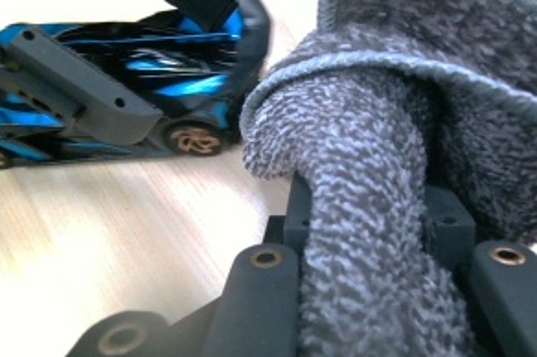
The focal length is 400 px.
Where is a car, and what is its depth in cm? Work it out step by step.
Pixel: (188, 67)
Opposite edges: (99, 22), (108, 158)
Size in the image = √((108 − 99)² + (158 − 22)²) = 136 px
Real size ≈ 5.6 cm
Depth = focal length × real size / size in the image = 400 × 5.6 / 136 = 16.5 cm
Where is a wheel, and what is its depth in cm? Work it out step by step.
Pixel: (194, 138)
Opposite edges: (166, 139), (221, 139)
Size in the image = 221 − 166 = 55 px
Real size ≈ 2.1 cm
Depth = focal length × real size / size in the image = 400 × 2.1 / 55 = 15.3 cm
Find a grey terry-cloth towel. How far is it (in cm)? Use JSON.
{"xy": [455, 81], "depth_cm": 7.9}
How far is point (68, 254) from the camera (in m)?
0.145
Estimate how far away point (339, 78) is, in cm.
8.5
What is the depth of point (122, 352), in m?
0.056
